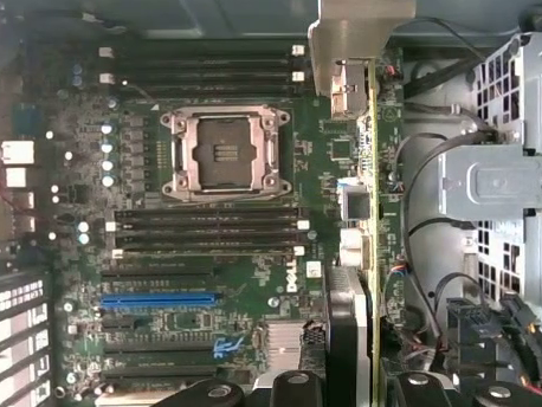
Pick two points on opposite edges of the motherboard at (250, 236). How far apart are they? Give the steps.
True size ~ 28.7 cm
Edge pixels: (38, 238), (398, 236)
Size in the image = sqrt((398 - 38)**2 + (238 - 236)**2) = 360 px
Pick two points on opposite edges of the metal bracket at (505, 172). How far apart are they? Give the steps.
True size ~ 4.8 cm
Edge pixels: (505, 144), (505, 219)
Size in the image = 219 - 144 = 75 px
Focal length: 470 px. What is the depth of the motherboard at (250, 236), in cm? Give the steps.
Depth = focal length * true size / size in the image = 470 * 28.7 / 360 = 37.5 cm
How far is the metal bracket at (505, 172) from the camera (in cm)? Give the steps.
Depth = focal length * true size / size in the image = 470 * 4.8 / 75 = 30.1 cm
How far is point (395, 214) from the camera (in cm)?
37.9
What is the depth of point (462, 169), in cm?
29.9
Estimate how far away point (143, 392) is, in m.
0.38
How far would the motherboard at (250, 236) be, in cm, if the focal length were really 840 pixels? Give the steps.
Depth = focal length * true size / size in the image = 840 * 28.7 / 360 = 67.0 cm
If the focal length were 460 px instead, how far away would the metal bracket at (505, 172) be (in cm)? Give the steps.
Depth = focal length * true size / size in the image = 460 * 4.8 / 75 = 29.4 cm
